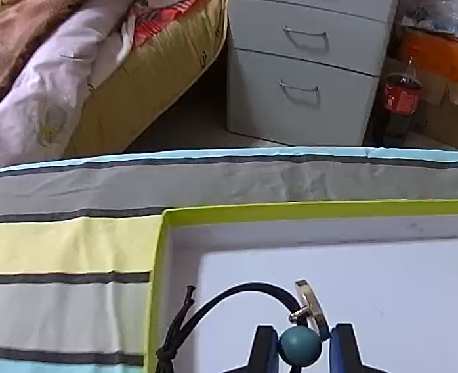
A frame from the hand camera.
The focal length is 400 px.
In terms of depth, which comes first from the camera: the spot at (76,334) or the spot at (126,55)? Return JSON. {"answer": "spot at (76,334)"}
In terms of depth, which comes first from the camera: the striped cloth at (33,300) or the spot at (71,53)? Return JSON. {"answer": "striped cloth at (33,300)"}
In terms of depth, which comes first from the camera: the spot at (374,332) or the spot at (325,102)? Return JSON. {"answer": "spot at (374,332)"}
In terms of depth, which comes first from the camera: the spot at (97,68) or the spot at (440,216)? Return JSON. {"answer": "spot at (440,216)"}
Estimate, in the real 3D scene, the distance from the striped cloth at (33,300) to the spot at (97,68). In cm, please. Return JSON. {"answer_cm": 54}
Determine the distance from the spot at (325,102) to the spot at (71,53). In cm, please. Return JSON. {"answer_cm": 65}
